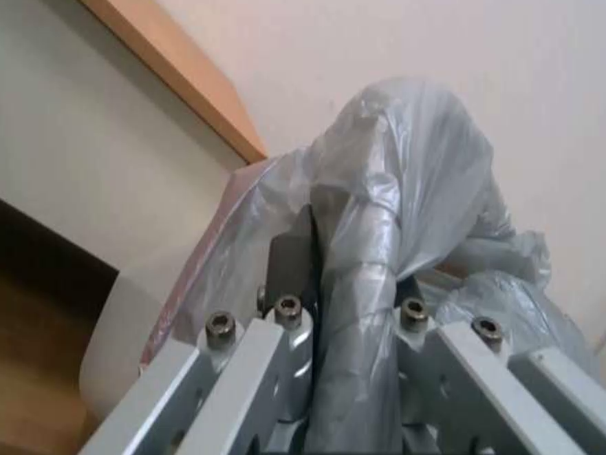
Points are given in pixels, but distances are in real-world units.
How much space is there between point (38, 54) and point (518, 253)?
0.34 meters

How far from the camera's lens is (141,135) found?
293 mm

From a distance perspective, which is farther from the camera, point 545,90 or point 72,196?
point 545,90

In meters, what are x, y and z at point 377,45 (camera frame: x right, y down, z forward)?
(0.150, -0.276, 0.671)

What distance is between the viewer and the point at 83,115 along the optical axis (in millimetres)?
275

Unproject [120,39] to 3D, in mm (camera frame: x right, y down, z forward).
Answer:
(-145, -112, 262)

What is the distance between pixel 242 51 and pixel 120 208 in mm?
375

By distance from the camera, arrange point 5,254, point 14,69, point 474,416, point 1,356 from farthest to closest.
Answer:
point 5,254 > point 1,356 > point 14,69 > point 474,416

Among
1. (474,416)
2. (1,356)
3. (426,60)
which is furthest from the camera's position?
(426,60)

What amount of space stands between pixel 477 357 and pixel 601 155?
1200 millimetres

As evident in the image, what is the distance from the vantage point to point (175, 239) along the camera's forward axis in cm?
33.6

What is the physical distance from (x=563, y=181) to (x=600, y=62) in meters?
0.24

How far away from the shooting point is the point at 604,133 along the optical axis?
917mm

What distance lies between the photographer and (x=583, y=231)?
1.01 meters

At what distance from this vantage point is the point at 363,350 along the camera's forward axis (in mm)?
93

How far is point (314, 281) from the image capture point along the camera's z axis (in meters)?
0.11

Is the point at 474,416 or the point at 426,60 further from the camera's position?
the point at 426,60

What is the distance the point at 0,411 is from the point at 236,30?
1.730 ft

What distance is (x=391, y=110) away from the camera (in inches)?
4.55

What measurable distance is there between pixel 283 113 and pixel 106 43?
1.370 ft

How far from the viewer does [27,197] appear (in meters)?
0.28

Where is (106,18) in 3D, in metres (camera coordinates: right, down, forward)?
(-0.145, -0.115, 0.243)

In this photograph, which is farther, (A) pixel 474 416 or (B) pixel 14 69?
(B) pixel 14 69
